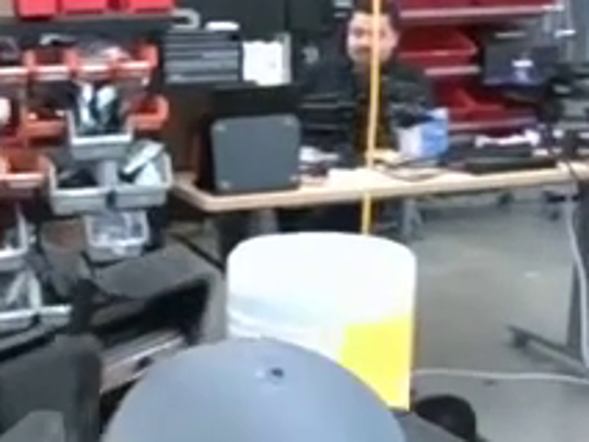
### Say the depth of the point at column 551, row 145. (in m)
2.84

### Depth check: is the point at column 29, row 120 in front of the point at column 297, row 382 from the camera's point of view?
no

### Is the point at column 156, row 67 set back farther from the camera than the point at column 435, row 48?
no

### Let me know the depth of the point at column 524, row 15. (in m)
4.92

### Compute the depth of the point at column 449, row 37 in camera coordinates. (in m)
4.85

